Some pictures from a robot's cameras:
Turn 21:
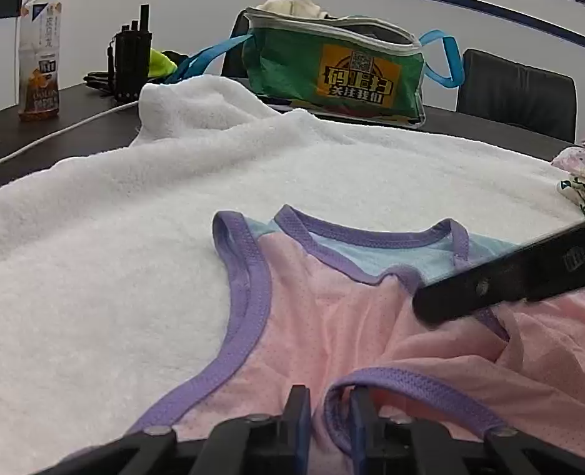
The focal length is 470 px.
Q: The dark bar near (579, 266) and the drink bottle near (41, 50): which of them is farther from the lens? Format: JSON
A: {"estimate": "drink bottle"}
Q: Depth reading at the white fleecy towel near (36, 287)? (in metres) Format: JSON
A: {"estimate_m": 0.218}
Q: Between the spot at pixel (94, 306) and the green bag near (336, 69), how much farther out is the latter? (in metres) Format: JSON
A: {"estimate_m": 0.479}
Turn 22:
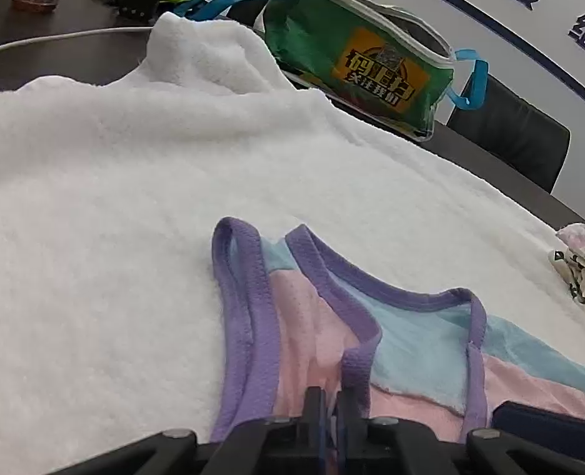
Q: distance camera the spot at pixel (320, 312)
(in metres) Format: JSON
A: {"estimate_m": 0.210}
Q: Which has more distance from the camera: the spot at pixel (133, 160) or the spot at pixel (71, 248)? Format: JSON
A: {"estimate": "spot at pixel (133, 160)"}
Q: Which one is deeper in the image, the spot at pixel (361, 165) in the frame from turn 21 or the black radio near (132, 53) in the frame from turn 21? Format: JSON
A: {"estimate": "black radio near (132, 53) in the frame from turn 21"}
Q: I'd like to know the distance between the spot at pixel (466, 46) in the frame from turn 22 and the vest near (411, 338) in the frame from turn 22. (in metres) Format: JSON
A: {"estimate_m": 2.525}
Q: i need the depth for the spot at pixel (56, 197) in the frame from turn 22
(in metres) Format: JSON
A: {"estimate_m": 0.202}
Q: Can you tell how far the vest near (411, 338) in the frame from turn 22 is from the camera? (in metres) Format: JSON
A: {"estimate_m": 0.233}
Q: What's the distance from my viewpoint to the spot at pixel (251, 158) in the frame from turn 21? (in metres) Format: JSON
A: {"estimate_m": 0.430}
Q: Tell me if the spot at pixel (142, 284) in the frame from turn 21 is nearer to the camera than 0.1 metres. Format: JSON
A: {"estimate": false}
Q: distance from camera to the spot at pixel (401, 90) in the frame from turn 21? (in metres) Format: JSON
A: {"estimate_m": 0.695}
